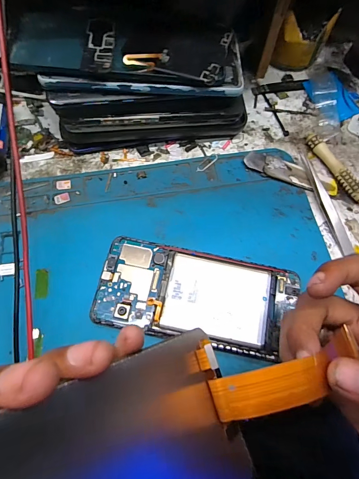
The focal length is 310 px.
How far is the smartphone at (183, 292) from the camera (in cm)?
24.6
